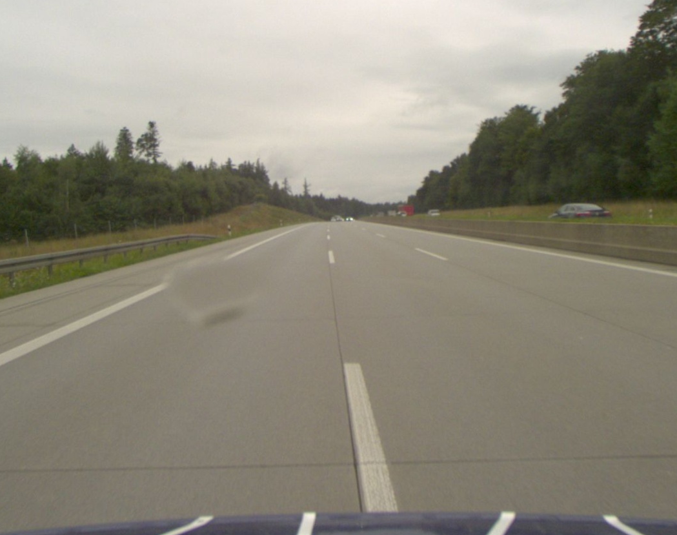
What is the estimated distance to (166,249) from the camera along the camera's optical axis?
2657cm

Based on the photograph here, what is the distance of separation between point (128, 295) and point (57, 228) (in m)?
70.9

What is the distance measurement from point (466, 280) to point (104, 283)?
30.0 feet

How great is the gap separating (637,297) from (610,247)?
8.31 metres

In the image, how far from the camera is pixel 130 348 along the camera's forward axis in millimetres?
7590

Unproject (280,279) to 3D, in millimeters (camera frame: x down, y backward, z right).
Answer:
(255, -15048, -1556)

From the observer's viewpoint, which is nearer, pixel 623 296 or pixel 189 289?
pixel 623 296

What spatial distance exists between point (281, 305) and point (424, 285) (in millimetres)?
3638

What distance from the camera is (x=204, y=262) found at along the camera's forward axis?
2067 cm

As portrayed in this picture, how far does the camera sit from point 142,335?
331 inches

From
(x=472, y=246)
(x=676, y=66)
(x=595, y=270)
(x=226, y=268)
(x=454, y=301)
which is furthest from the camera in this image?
(x=676, y=66)

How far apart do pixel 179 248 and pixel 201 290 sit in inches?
572

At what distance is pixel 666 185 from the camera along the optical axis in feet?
221

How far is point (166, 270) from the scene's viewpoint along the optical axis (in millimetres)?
18177

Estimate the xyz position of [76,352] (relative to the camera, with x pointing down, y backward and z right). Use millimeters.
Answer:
(1071, -7486, -3394)

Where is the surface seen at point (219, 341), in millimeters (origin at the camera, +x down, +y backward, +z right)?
(960, -7895, -1621)

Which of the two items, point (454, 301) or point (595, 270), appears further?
point (595, 270)

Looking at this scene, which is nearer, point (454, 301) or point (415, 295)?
point (454, 301)

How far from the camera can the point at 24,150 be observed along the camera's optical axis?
76543mm

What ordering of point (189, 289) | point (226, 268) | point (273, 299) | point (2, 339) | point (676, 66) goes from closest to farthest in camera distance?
point (2, 339) → point (273, 299) → point (189, 289) → point (226, 268) → point (676, 66)

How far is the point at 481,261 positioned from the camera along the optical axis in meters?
18.3

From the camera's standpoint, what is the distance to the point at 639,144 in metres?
79.9

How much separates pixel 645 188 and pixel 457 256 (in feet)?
214
